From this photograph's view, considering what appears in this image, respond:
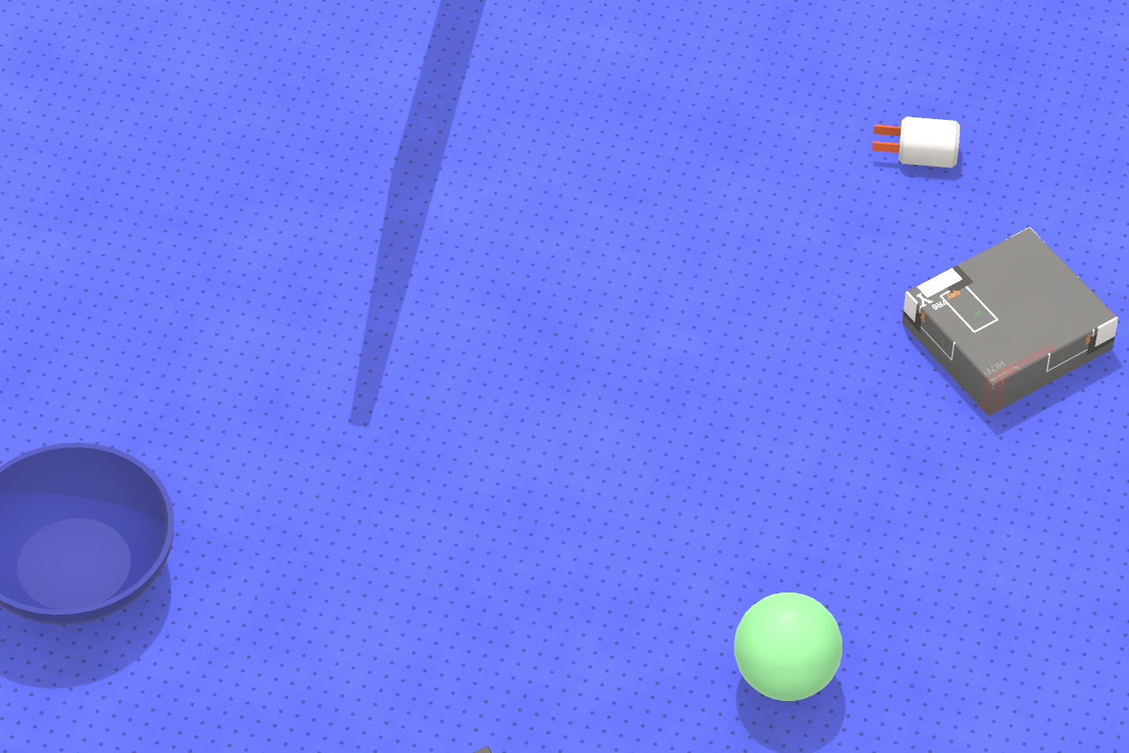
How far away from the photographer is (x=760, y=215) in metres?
2.04

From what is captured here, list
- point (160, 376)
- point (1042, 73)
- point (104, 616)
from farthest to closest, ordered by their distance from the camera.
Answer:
point (1042, 73) → point (160, 376) → point (104, 616)

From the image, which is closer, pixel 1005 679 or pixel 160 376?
pixel 1005 679

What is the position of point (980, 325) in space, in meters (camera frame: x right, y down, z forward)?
(0.221, -0.027, 1.955)

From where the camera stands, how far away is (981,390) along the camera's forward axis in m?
1.95

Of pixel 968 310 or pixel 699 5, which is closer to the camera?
pixel 968 310

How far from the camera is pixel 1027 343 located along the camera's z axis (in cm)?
194.8

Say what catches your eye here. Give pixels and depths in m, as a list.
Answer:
- charger [922, 141]: 2.047 m
- ball [788, 646]: 1.801 m

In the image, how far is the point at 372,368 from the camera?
1.97 m

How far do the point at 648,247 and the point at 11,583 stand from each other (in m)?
0.40

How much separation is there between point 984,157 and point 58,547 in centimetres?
56.6

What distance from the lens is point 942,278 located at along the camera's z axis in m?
1.98

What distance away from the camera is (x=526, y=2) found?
7.029 ft

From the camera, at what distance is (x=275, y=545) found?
6.232ft

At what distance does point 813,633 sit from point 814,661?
0.54 inches

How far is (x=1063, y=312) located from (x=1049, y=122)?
0.17 metres

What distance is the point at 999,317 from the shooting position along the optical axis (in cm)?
195.9

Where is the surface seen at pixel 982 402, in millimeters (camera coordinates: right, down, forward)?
(221, 14, 1950)
